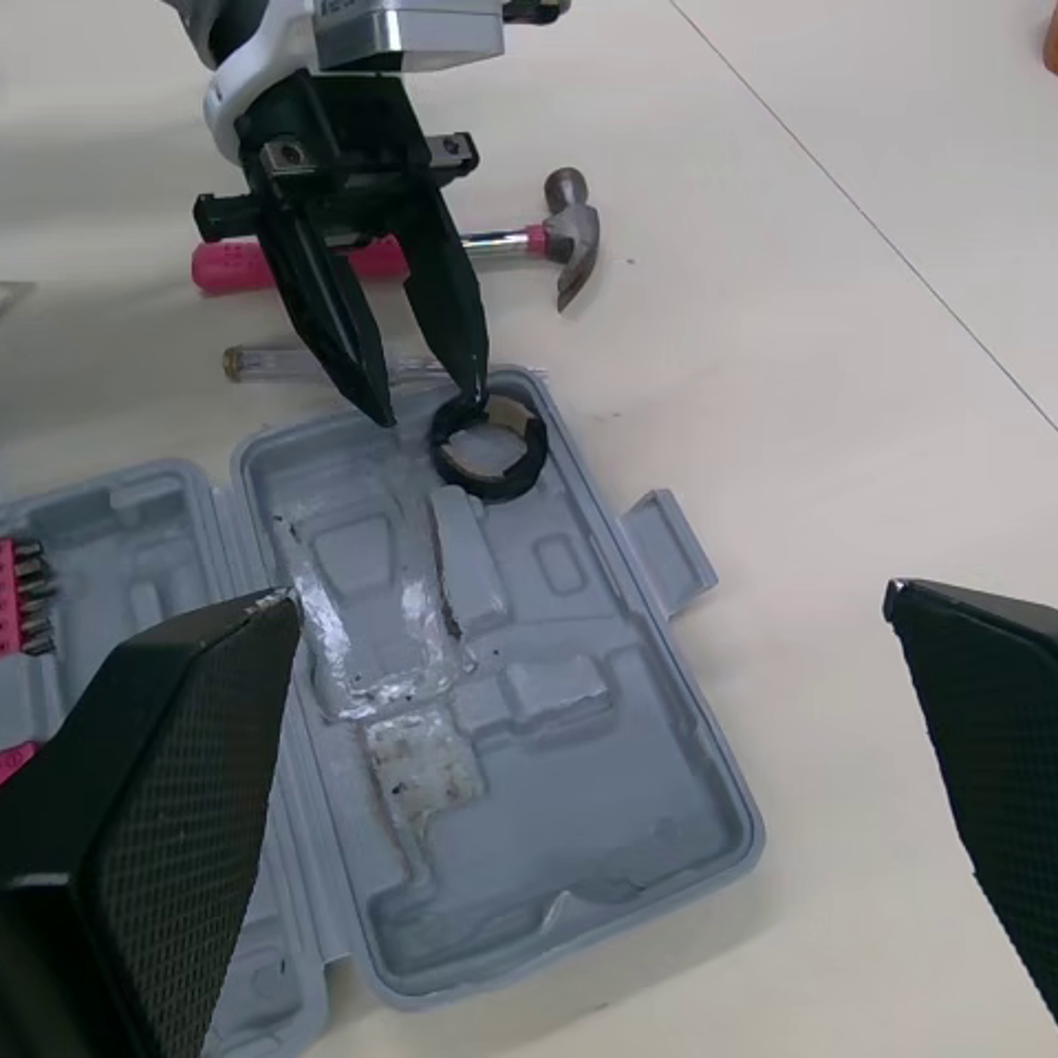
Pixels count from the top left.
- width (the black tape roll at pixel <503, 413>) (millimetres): 42
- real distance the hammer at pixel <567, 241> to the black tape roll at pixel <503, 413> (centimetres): 10
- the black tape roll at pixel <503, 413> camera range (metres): 0.33
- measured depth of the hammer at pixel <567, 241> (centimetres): 38
